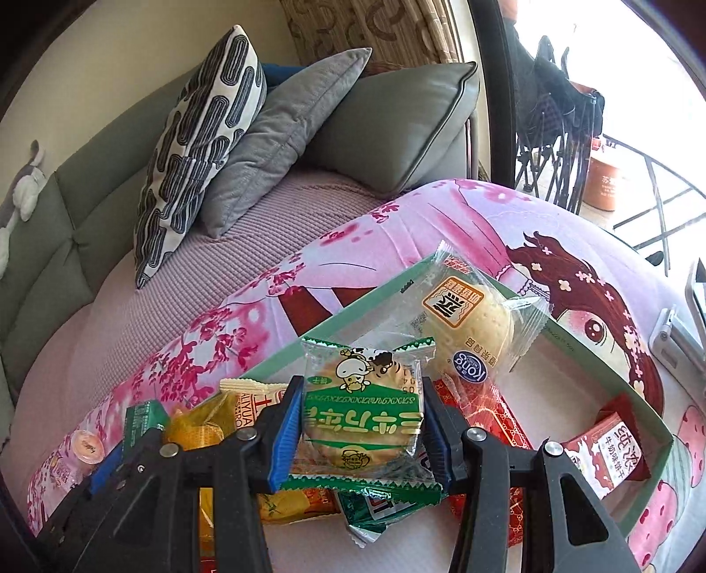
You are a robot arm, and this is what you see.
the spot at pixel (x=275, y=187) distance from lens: 41.5 centimeters
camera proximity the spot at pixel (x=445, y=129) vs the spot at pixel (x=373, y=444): The spot at pixel (x=373, y=444)
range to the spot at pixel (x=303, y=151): 39.5 centimeters
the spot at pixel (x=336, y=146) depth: 38.5 centimeters
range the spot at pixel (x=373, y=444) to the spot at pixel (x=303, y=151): 45.3 centimeters
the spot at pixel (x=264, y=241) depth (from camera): 33.3 centimeters
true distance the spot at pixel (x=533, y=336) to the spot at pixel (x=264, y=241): 31.8 centimeters
